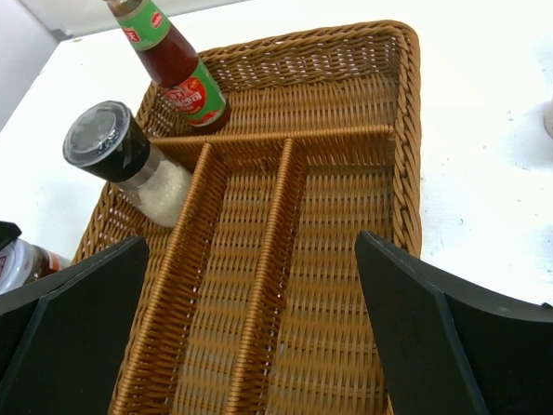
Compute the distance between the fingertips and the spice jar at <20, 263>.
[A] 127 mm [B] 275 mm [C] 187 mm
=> [B]
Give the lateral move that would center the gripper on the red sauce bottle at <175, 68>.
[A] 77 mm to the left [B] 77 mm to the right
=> [A]
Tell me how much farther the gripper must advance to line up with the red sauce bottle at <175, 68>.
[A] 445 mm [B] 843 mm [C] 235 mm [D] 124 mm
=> [C]
